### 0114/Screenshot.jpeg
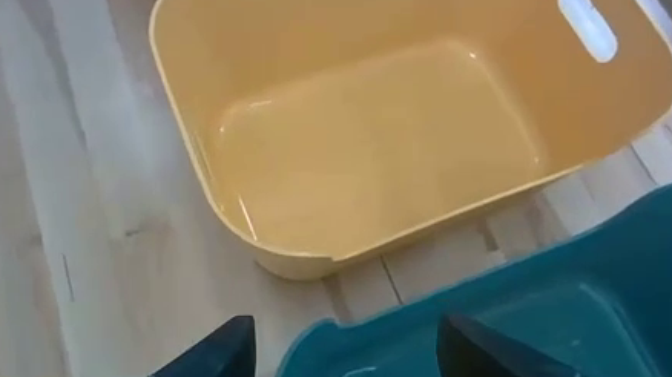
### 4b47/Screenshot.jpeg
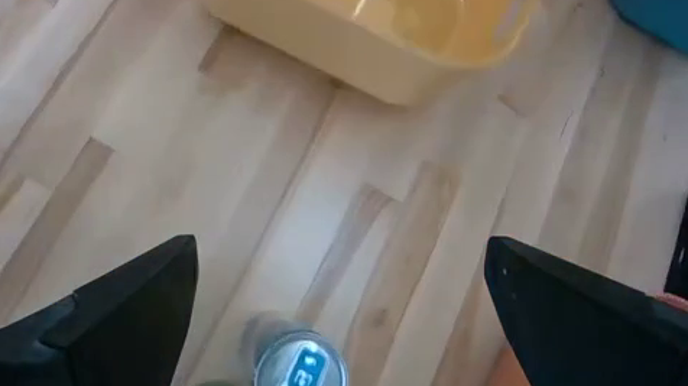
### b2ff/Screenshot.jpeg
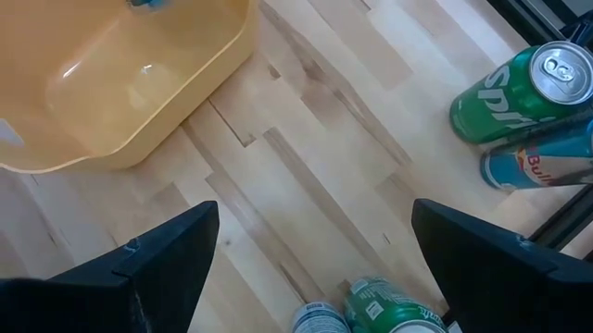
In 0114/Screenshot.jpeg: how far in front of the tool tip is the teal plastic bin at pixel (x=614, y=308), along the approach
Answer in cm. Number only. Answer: 21.5
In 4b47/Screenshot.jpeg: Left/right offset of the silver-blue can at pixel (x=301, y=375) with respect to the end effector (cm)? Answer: left: 1.1
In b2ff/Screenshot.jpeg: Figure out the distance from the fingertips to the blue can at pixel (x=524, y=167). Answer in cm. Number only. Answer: 26.9
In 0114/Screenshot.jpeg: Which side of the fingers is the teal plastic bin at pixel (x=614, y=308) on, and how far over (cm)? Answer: right: 20.1
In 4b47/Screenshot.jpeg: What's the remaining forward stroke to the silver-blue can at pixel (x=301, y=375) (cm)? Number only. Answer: 12.1
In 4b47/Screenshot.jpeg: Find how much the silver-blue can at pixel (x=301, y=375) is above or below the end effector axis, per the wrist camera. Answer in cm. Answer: down: 14.9
